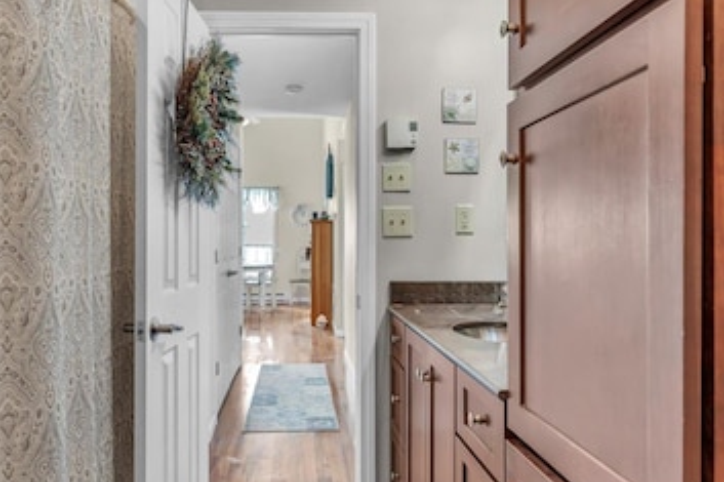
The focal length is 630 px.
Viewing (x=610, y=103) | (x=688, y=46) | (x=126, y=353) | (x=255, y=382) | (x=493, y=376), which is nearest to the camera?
(x=688, y=46)

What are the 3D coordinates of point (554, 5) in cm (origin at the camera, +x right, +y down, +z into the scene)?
(27, -34, 94)

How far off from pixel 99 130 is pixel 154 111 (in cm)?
19

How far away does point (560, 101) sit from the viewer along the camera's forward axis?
89 cm

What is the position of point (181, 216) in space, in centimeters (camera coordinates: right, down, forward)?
(-62, -8, 210)

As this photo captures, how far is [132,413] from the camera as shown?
1.96m

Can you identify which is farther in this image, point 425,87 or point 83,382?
point 425,87

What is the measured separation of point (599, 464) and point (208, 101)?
1699 mm

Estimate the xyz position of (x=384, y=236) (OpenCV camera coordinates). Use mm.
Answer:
(88, -13, 2692)

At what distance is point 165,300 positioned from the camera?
1.88 meters

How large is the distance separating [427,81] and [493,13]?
401 mm

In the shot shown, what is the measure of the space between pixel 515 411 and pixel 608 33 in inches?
23.9

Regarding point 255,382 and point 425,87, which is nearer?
point 425,87

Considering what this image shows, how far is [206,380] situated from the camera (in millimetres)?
2514

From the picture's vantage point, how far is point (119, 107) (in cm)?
194

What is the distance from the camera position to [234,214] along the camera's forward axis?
4971mm

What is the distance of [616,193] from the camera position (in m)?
0.74

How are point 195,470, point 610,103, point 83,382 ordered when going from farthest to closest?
point 195,470
point 83,382
point 610,103

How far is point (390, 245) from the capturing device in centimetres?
270

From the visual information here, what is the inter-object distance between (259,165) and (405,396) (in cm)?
870

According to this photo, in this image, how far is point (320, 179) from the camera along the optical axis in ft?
35.0

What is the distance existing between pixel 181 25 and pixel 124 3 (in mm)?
238

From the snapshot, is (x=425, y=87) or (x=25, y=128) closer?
(x=25, y=128)
